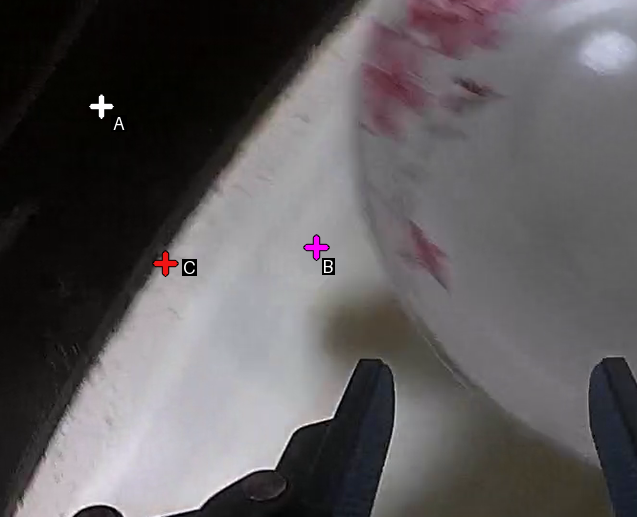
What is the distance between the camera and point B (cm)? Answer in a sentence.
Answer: It's roughly 20.6 centimeters from the lens.
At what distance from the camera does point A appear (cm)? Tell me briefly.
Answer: Roughly 22.2 centimeters from the viewpoint.
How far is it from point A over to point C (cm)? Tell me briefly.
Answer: Close to 7.0 centimeters.
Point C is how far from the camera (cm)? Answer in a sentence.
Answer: That's 21.1 centimeters.
